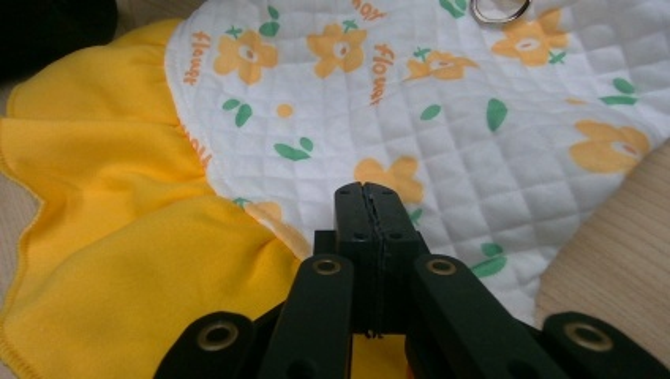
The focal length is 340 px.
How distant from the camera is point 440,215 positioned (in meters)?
0.107

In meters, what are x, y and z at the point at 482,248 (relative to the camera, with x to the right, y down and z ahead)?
(0.045, 0.017, 0.102)

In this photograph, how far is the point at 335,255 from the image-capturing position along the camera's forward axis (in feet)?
0.248

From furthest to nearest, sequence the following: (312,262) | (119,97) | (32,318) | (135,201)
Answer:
(119,97) → (135,201) → (32,318) → (312,262)

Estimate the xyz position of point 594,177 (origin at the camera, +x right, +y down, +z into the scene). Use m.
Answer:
(0.072, -0.004, 0.093)

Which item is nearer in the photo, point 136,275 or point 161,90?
point 136,275

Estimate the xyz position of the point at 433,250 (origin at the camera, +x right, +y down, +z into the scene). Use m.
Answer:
(0.031, 0.019, 0.106)

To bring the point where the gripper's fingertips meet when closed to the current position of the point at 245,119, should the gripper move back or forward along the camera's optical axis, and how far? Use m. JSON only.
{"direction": "forward", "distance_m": 0.030}

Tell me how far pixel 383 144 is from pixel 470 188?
0.116 feet

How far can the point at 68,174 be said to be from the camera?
13.7 centimetres

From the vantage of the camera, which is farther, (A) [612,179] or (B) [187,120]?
(B) [187,120]

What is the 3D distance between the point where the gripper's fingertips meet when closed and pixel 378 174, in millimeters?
18

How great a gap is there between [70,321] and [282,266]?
2.50 inches

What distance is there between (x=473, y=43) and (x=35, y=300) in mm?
186

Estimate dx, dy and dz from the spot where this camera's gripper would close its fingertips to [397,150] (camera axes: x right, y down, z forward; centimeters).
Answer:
(1.4, -2.2, 1.1)

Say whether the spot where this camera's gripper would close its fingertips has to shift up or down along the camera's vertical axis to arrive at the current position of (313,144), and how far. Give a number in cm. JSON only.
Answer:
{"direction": "up", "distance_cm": 2.6}

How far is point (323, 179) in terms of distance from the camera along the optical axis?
125mm

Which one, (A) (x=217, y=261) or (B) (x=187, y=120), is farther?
(B) (x=187, y=120)

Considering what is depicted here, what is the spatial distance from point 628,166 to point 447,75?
65 millimetres

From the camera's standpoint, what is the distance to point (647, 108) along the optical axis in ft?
0.412

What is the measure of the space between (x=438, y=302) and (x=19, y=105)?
7.80 inches

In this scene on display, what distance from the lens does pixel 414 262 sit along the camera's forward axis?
0.072 m

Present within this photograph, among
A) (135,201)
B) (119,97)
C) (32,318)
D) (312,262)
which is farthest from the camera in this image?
(119,97)

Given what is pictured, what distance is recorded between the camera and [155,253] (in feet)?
0.343

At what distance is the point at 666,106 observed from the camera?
0.123 metres

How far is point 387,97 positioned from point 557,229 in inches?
2.93

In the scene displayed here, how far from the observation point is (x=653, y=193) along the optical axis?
11.8 cm
